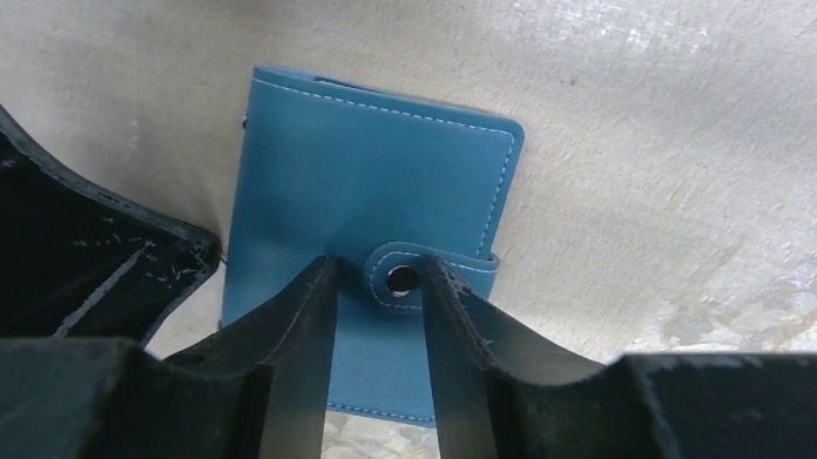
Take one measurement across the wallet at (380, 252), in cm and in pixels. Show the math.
Actual span ≈ 8.3 cm
Edge pixels: (233, 223), (494, 275)
Span in pixels = √((494 - 233)² + (275 - 223)²) = 266 px
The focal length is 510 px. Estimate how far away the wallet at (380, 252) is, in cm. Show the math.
Distance from the camera = focal length · actual span / span in pixels = 510 · 8.3 / 266 = 15.9 cm
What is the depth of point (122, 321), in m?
0.13
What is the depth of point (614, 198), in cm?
15.9
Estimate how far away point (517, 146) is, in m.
0.15
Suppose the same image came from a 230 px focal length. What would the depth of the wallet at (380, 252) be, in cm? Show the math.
Distance from the camera = focal length · actual span / span in pixels = 230 · 8.3 / 266 = 7.2 cm
